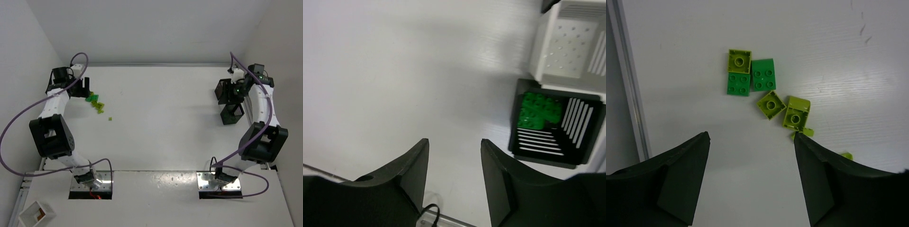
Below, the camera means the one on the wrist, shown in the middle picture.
How much do the fingers need to go left or right to get in line with the white perforated bin located at (568, 52)?
A) right 159 millimetres B) left 159 millimetres
A
Sideways distance, fingertips to the black slatted open-top bin located at (549, 146)?
A) right 122 millimetres B) left 122 millimetres
A
Estimate how much forward motion is left before the fingertips draw level with the black slatted open-top bin located at (549, 146).
A) 44 millimetres B) 24 millimetres C) 80 millimetres D) 13 millimetres
A
